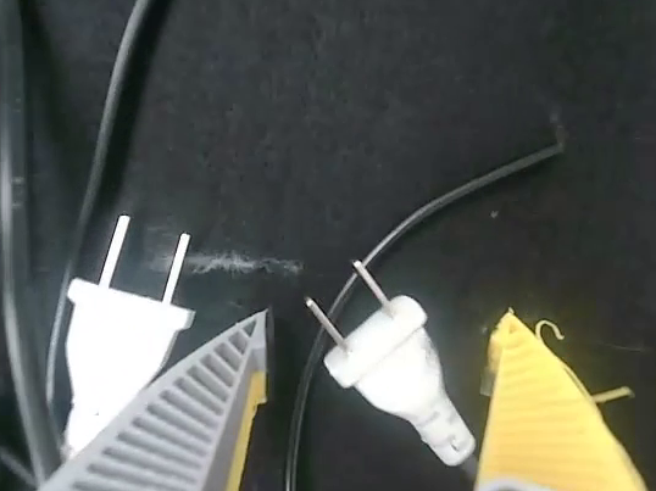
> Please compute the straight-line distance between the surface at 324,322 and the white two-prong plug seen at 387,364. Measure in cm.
1.7cm
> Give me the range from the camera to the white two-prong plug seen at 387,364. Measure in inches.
4.8in
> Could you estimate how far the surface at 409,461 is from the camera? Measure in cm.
13.5cm
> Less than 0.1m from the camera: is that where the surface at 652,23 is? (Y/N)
N
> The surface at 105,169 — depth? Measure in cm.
12.3cm
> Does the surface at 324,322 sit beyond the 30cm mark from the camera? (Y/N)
N
